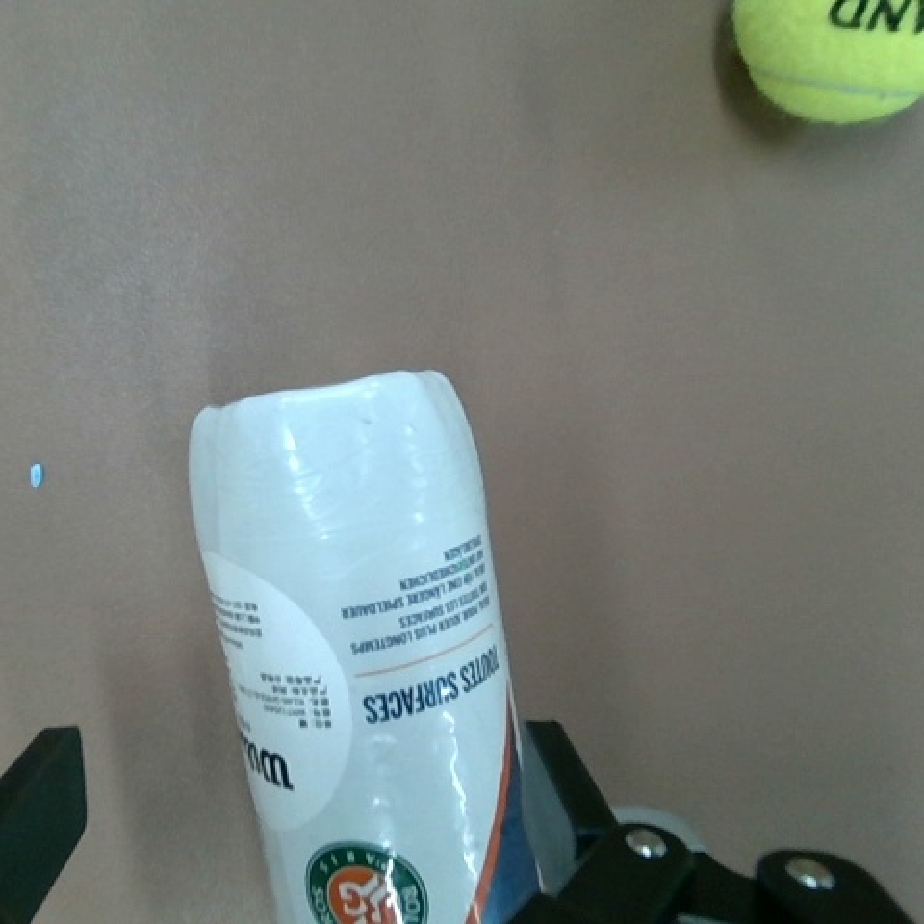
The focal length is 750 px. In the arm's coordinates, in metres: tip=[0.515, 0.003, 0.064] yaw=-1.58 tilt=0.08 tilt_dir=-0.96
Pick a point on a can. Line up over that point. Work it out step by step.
Can: pixel (351, 653)
Where the gripper would land: (303, 725)
Error right in the image: about 0.011 m
Error up in the image: about 0.018 m
Image right, in the arm's axes = (cos(yaw), sin(yaw)) = (cos(-1.58), sin(-1.58)) = (-0.009, -1.000)
Image up, in the arm's axes = (-sin(yaw), cos(yaw)) = (1.000, -0.009)
Move = error right * image right + error up * image up = 0.011 * (-0.009, -1.000) + 0.018 * (1.000, -0.009) = (0.018, -0.011) m
Target = tip + move = (0.515, 0.003) + (0.018, -0.011) = (0.533, -0.008) m
Distance to move = sqrt(0.018^2 + (-0.011)^2) = 0.021 m
Lined up before moving (within 0.02 m)? 0.021 >= 0.02, so no
